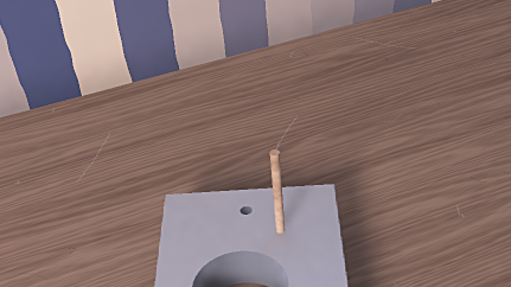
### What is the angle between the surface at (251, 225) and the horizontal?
0 degrees

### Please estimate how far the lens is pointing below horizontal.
38 degrees

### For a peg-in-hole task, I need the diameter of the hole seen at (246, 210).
0.006 meters

